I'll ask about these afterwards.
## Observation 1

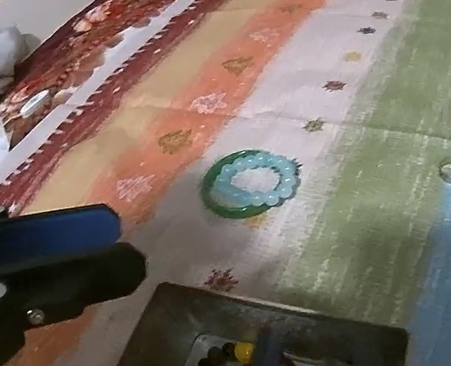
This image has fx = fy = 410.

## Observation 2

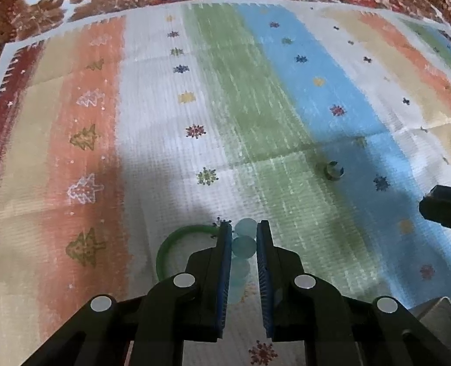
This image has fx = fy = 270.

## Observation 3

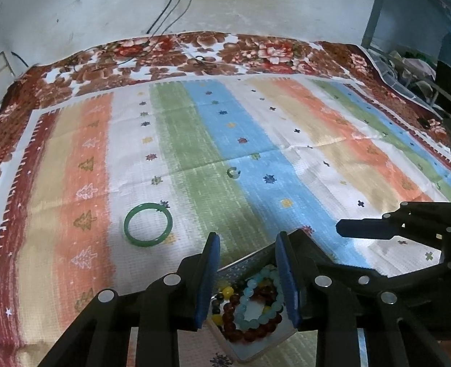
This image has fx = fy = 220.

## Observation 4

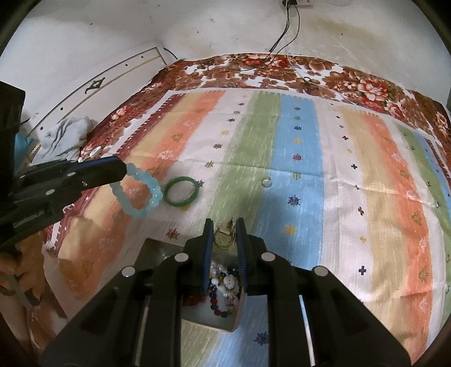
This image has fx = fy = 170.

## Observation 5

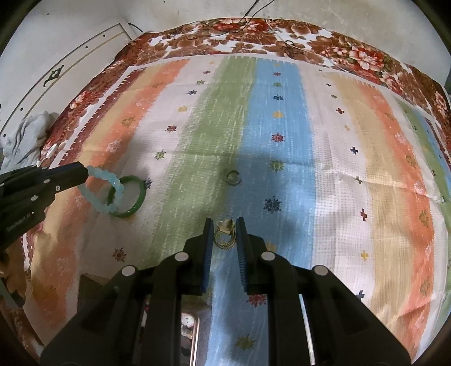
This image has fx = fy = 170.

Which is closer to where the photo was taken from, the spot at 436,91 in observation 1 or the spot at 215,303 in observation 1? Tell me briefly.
Should be the spot at 215,303 in observation 1.
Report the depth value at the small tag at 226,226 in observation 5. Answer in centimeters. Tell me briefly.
Looks like 12.4 cm.
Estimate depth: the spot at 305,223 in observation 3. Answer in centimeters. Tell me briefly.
32.7 cm, roughly.
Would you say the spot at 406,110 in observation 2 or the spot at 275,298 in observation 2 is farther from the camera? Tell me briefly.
Looks like the spot at 406,110 in observation 2.
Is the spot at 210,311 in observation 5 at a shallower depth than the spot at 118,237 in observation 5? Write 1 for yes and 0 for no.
1
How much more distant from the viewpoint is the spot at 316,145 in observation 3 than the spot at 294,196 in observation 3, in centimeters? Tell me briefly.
Around 10.9 cm deeper.
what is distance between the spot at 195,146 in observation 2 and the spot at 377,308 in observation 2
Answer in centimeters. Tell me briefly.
About 25.3 cm.
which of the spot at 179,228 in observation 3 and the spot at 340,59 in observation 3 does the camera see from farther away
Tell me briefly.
The spot at 340,59 in observation 3 is deeper.
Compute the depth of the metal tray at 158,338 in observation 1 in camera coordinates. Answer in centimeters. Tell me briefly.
The depth is 22.4 cm.
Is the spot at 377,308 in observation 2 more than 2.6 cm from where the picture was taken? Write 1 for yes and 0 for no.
1
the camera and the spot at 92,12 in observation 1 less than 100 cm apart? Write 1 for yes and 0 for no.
1
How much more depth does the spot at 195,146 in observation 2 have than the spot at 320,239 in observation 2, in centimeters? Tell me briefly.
5.0 cm behind.
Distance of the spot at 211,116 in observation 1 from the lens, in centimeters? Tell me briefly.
Around 43.2 cm.
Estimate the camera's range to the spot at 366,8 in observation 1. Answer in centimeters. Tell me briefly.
50.6 cm, roughly.
